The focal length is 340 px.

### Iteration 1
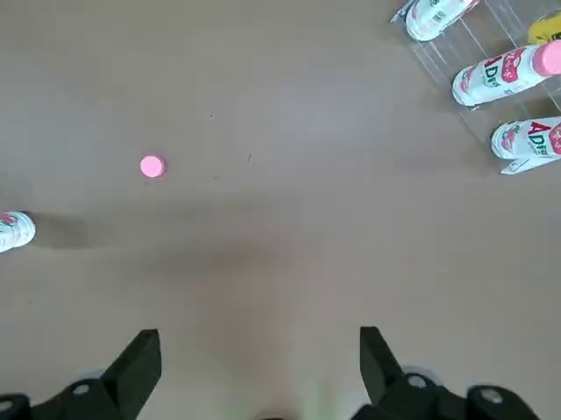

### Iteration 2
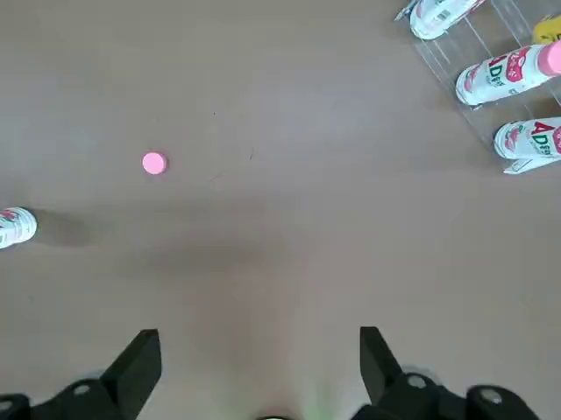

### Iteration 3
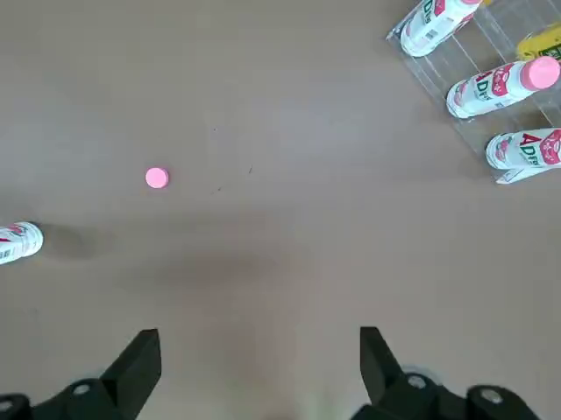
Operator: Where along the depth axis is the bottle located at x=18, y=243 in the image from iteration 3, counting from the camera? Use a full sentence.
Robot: The bottle located at x=18, y=243 in the image from iteration 3 sits 0.591 m from the camera.
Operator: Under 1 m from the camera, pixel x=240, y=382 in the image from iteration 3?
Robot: Yes.
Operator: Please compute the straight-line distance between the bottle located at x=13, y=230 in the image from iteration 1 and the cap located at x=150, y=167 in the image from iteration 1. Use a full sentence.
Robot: Measured in 3D, the distance from the bottle located at x=13, y=230 in the image from iteration 1 to the cap located at x=150, y=167 in the image from iteration 1 is 0.257 m.
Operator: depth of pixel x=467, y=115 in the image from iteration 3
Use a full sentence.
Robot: Looking through the camera, pixel x=467, y=115 in the image from iteration 3 is about 0.584 m away.
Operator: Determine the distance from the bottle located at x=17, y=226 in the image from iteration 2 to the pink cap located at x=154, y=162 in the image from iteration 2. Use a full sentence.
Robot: The distance separating the bottle located at x=17, y=226 in the image from iteration 2 and the pink cap located at x=154, y=162 in the image from iteration 2 is roughly 0.260 m.
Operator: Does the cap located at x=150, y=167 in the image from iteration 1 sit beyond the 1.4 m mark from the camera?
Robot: No.
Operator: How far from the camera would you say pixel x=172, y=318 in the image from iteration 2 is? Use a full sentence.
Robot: The range from the camera to pixel x=172, y=318 in the image from iteration 2 is 0.674 m.
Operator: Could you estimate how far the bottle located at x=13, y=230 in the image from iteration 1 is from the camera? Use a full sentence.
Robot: The bottle located at x=13, y=230 in the image from iteration 1 lies at roughly 0.582 m from the camera.
